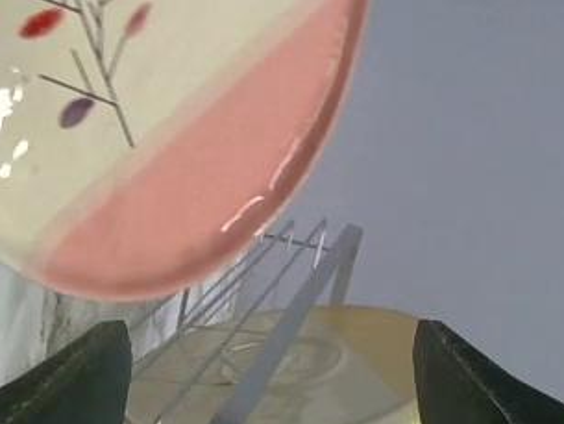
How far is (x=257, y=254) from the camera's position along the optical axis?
757 millimetres

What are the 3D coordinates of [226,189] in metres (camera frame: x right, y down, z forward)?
(-0.021, -0.008, 0.274)

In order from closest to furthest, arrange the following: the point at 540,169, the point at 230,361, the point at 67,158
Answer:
the point at 67,158 < the point at 230,361 < the point at 540,169

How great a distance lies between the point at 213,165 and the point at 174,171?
0.80 inches

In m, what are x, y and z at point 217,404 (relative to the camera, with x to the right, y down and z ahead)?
(-0.031, 0.092, 0.345)

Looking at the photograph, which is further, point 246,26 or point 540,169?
point 540,169

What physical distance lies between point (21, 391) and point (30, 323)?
257mm

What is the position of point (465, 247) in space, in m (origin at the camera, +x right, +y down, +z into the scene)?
(0.179, 0.035, 0.706)

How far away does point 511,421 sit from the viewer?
89 millimetres

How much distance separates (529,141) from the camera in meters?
0.672

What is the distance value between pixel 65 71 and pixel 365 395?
0.760 feet

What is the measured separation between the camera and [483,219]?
2.283 feet

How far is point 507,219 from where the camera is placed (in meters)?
0.690

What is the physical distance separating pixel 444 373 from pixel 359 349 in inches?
12.73

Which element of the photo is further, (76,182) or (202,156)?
(202,156)

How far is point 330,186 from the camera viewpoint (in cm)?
73.4

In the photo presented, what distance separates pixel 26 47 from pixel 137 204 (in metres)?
0.066

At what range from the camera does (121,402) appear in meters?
0.139

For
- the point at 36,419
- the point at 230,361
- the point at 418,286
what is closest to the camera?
the point at 36,419

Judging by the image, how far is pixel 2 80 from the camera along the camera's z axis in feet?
0.598

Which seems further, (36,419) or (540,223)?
(540,223)

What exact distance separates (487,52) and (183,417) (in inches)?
18.71

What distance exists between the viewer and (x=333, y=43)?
0.303 m
